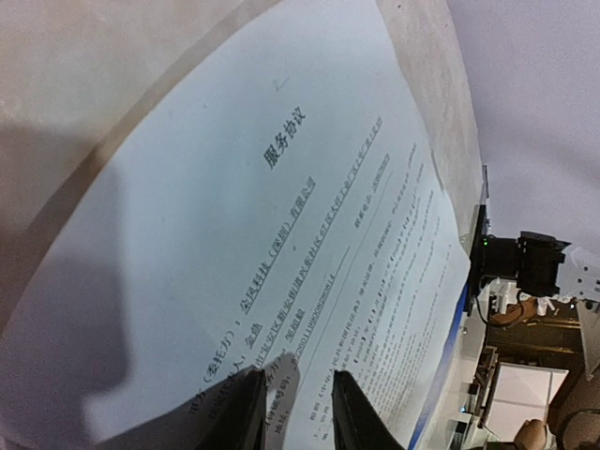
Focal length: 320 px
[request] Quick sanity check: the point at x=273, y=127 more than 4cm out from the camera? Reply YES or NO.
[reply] YES
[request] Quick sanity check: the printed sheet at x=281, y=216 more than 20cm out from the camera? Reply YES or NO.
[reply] NO
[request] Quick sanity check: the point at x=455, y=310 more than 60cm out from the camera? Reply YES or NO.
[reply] NO
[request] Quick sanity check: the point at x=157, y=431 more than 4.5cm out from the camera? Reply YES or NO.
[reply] YES
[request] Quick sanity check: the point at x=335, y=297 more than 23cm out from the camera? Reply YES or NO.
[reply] NO
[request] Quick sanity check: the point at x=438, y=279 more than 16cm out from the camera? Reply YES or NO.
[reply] YES
